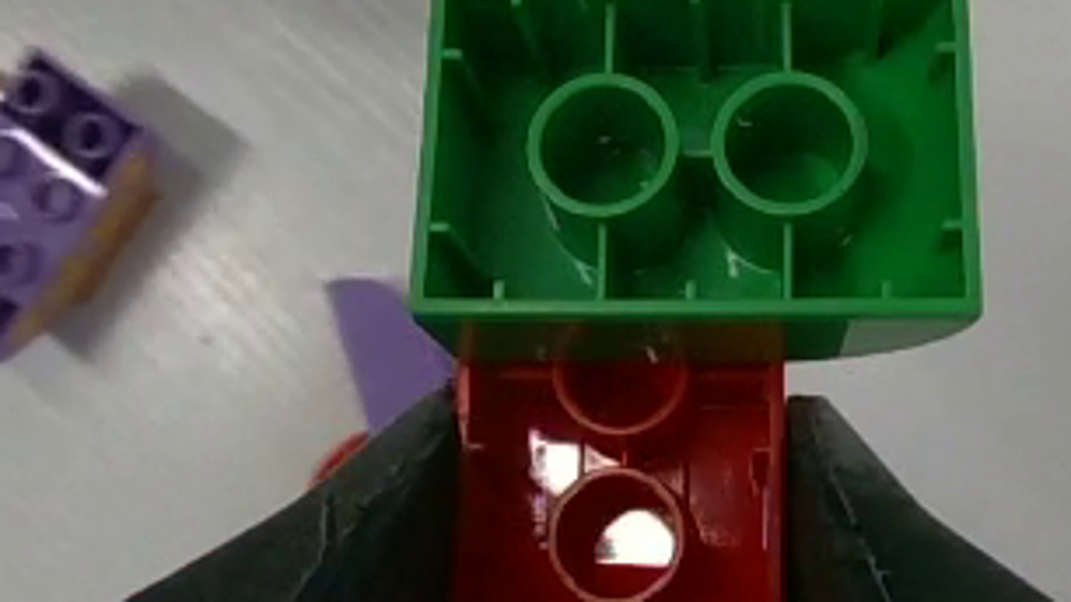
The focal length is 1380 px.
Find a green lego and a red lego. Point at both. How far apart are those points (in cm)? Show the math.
Green lego: pixel (705, 166), depth ≈ 12.1 cm
Red lego: pixel (621, 481), depth ≈ 13.0 cm
Gap across the image ≈ 3.0 cm
Depth gap = 13.0 − 12.1 = 0.9 cm
Straight-line distance = √(gap across the image² + depth gap²) = √(3.0² + 0.9²) = 3.1 cm
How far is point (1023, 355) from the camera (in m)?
0.312
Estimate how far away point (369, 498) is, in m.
0.110
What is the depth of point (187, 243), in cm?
31.8
